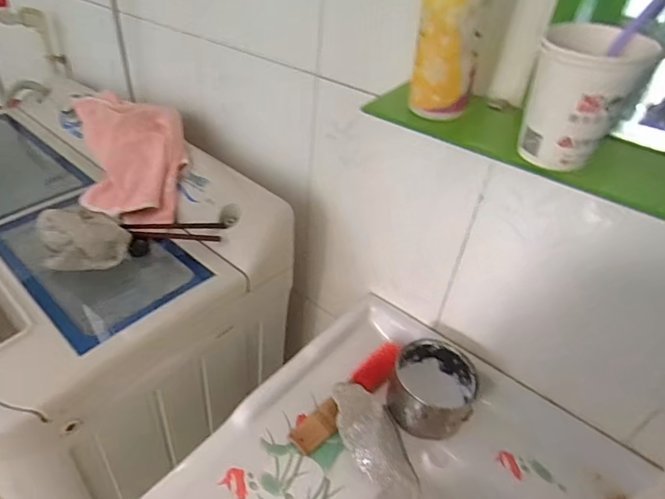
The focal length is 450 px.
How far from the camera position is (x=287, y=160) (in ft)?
2.288

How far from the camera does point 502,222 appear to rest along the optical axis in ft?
1.673

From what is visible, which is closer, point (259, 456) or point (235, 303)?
point (259, 456)

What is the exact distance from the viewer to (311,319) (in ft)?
2.759

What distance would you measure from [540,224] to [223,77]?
51.3cm

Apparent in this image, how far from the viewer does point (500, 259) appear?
540 mm

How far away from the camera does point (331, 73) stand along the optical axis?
56.6 cm

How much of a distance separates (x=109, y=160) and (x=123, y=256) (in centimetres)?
20.9

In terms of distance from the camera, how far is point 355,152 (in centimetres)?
59.4

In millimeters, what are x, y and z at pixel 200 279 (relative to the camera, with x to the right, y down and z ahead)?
(-176, 40, 586)

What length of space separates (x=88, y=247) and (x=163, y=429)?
27.5cm

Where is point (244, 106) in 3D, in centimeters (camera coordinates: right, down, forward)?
(-14.1, -22.7, 70.7)

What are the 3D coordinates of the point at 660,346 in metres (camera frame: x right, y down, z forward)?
(0.328, 0.098, 0.467)

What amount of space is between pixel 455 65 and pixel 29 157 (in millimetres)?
1055

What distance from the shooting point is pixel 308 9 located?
0.551 metres

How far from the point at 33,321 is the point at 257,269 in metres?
0.274

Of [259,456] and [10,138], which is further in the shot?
[10,138]

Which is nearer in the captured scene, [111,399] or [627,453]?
[111,399]

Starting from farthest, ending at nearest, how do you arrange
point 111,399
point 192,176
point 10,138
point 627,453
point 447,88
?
point 10,138 → point 192,176 → point 627,453 → point 111,399 → point 447,88

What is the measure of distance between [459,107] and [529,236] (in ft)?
0.559

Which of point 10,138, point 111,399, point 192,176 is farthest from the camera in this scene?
point 10,138

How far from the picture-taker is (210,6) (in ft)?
2.135

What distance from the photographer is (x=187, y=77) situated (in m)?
0.745
